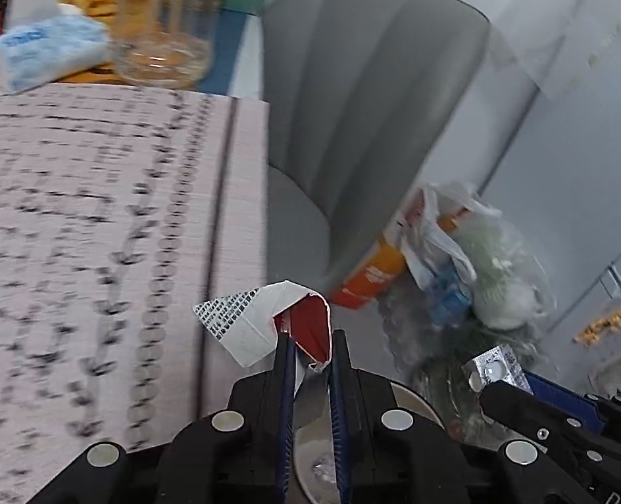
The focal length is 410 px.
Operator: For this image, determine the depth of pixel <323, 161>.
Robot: Roughly 78 centimeters.
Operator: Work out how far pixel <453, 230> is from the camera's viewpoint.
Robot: I'd estimate 98 centimeters.
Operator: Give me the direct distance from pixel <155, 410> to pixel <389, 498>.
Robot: Just about 15 centimeters.
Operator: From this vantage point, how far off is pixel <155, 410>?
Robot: 18 centimeters, roughly.
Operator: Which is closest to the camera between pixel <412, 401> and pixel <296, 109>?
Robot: Should be pixel <412, 401>.
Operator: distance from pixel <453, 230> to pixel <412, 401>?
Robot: About 53 centimeters apart.
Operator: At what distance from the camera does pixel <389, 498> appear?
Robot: Somewhere near 7 centimeters.
